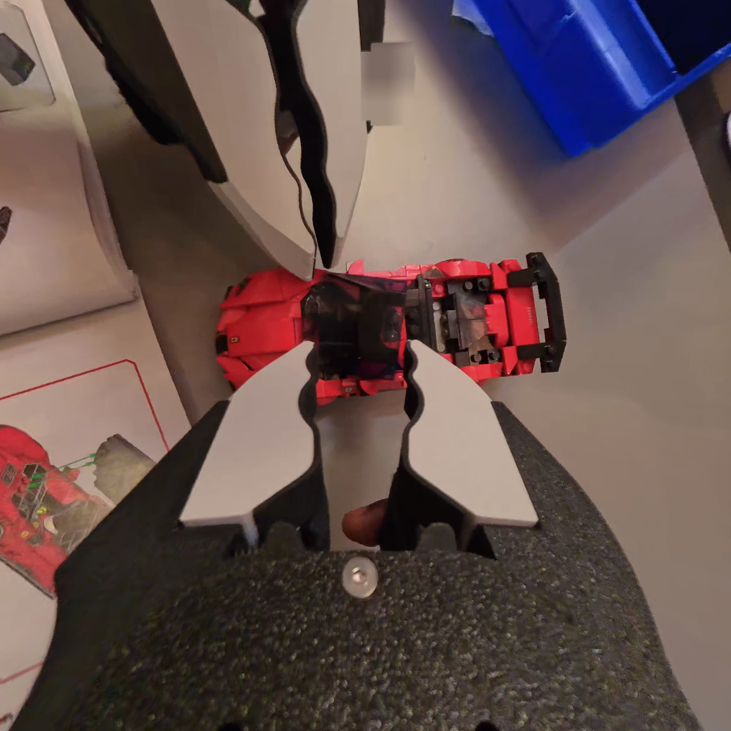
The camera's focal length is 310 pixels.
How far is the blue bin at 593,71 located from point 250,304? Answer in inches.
Roughly 8.6 in.

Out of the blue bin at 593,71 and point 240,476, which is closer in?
Point 240,476.

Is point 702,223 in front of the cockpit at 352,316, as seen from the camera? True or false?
False.

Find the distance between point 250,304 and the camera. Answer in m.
Roughly 0.146 m.

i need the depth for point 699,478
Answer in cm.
Roughly 22.5 cm.

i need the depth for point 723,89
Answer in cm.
Roughly 25.6 cm.

